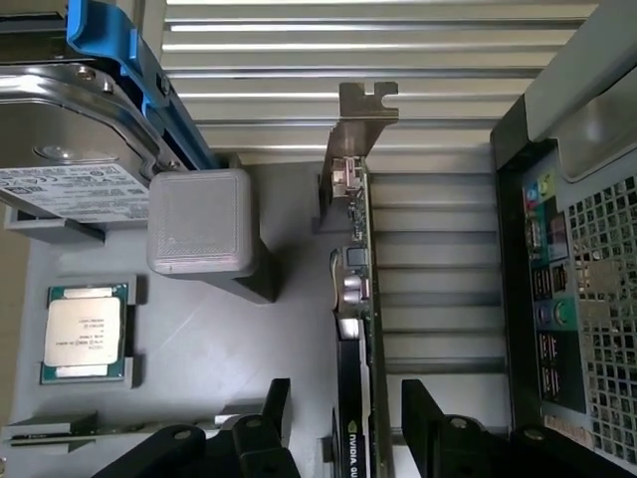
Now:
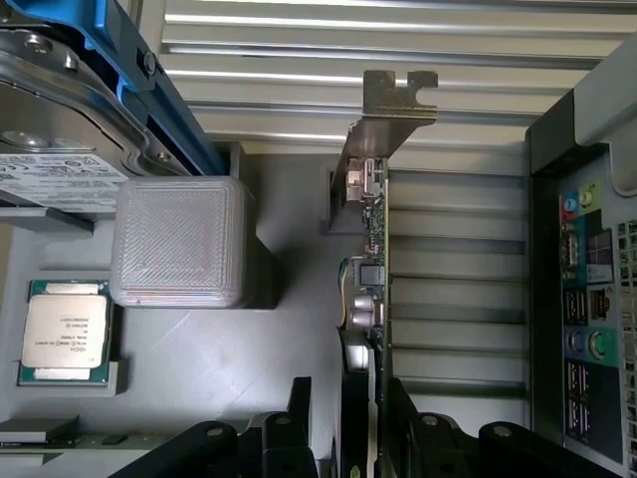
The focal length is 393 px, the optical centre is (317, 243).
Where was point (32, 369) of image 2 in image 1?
[54, 368]
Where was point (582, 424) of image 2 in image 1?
[554, 387]
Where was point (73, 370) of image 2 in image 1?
[91, 367]
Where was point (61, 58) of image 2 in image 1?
[101, 83]
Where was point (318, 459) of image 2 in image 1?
[320, 438]
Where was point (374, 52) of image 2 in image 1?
[352, 70]
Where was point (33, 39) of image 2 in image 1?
[82, 70]
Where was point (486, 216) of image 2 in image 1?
[460, 210]
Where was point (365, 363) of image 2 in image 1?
[356, 332]
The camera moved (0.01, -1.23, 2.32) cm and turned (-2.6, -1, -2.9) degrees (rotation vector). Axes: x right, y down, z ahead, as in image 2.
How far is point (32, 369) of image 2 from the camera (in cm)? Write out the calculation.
Same point in image 1: (54, 368)
Lens distortion: small
With the camera's turn undone = (54, 368) rotated by (2.6, 1, 2.9) degrees = (62, 334)
Parallax in y = 334 - 369 = -35 px
Pixels from centre = 334 - 243 = 91 px
Depth = (focal length * move down - pixels from centre * move ahead) / parallax = (393 * (-1.23) - 91 * 2.32) / (-35) = (-483.39 - 211.12) / (-35) = -694.51 / (-35) = 19.8 cm
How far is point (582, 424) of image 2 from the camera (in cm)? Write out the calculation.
Same point in image 1: (554, 387)
Lens distortion: small
With the camera's turn undone = (554, 387) rotated by (2.6, 1, 2.9) degrees = (552, 380)
Parallax in y = 380 - 424 = -44 px
Pixels from centre = 380 - 243 = 137 px
Depth = (focal length * move down - pixels from centre * move ahead) / parallax = (393 * (-1.23) - 137 * 2.32) / (-44) = (-483.39 - 317.84) / (-44) = -801.23 / (-44) = 18.2 cm
